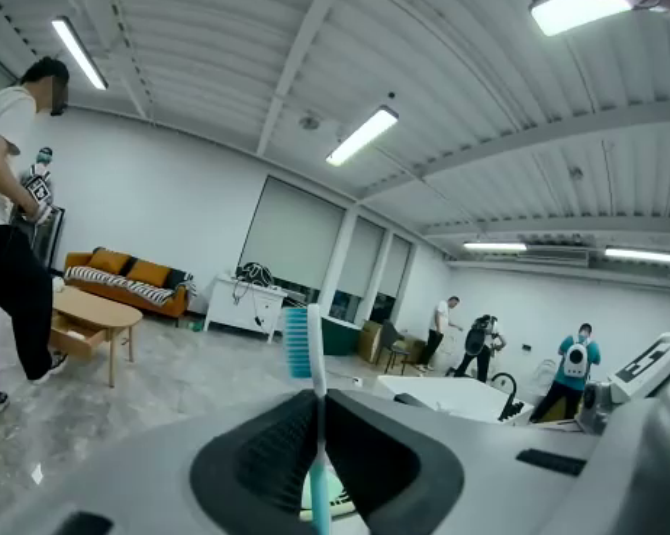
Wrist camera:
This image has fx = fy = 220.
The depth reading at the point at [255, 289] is 293 centimetres.
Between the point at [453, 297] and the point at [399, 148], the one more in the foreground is the point at [399, 148].
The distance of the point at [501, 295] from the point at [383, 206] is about 325 centimetres.
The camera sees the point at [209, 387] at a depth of 147 centimetres.
